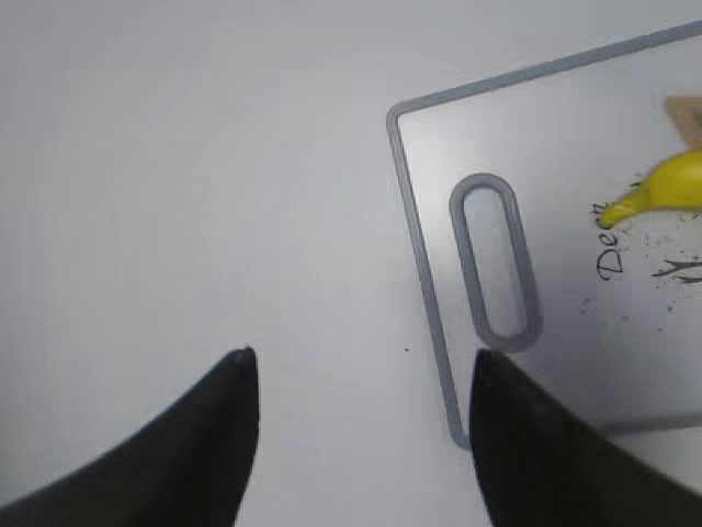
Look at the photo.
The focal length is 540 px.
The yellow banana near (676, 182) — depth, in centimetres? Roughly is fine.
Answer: 28 centimeters
